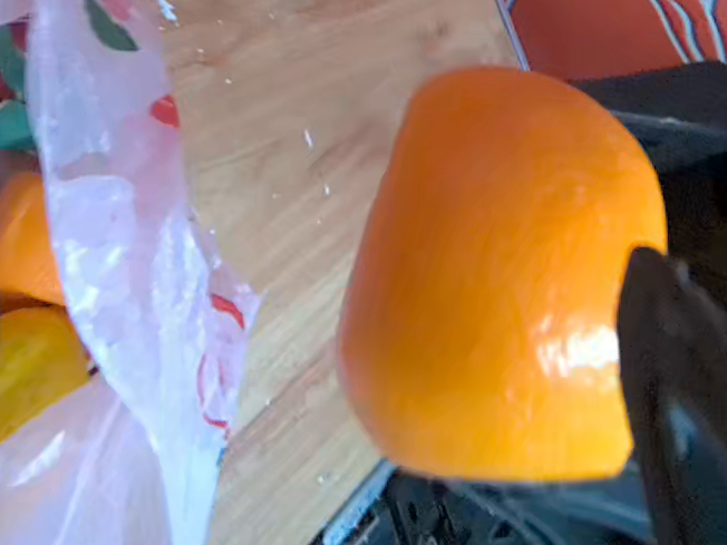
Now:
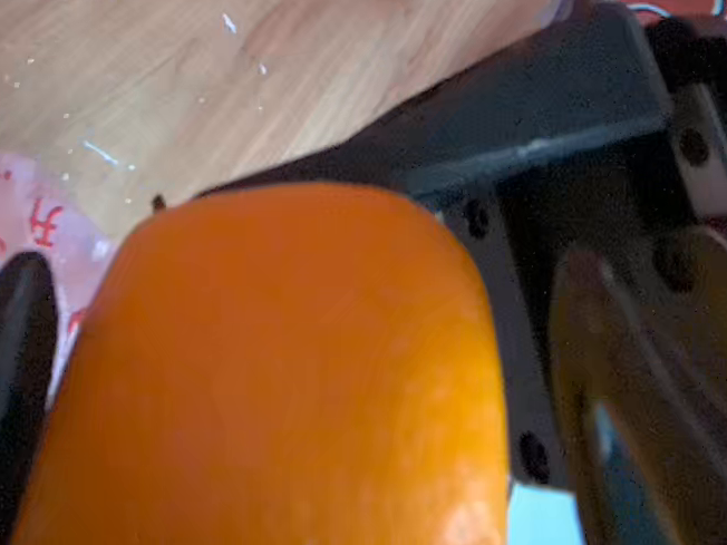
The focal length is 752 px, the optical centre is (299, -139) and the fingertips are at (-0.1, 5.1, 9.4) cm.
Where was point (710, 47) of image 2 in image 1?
out of view
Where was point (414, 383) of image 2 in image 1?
[584, 171]
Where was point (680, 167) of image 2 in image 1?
out of view
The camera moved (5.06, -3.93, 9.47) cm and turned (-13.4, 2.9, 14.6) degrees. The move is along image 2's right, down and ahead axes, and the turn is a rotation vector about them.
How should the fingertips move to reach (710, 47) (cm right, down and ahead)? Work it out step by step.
In image 1: out of view, so can't triangulate
Depth ≈ 13.8 cm
Right of the camera ≈ 7.5 cm
Down from the camera ≈ 3.2 cm
From the fingertips = (right, down, depth) - fingertips = (7.5, 3.2, 13.8) - (-0.1, 5.1, 9.4) = (7.6, -1.9, 4.4) cm
Is that point where the fingertips would close? no
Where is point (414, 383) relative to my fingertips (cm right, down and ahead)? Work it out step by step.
In image 1: (584, 171)
Lens distortion: small
Corrected for the turn = (584, 171) rotated by (13.4, -2.9, -14.6) degrees = (570, -91)
Parallax in y = -91 - 383 = -474 px
Pixels from centre = -91 - (-139) = 48 px
Depth = (focal length · move down - pixels from centre · move ahead) / parallax = (752 · (-3.93) - 48 · 9.47) / (-474) = (-2955.36 - 454.56) / (-474) = -3409.92 / (-474) = 7.2 cm
Right of the camera ≈ 1.1 cm
Down from the camera ≈ 4.7 cm
From the fingertips = (right, down, depth) - fingertips = (1.1, 4.7, 7.2) - (-0.1, 5.1, 9.4) = (1.2, -0.4, -2.2) cm
Is that point where the fingertips would close? maybe
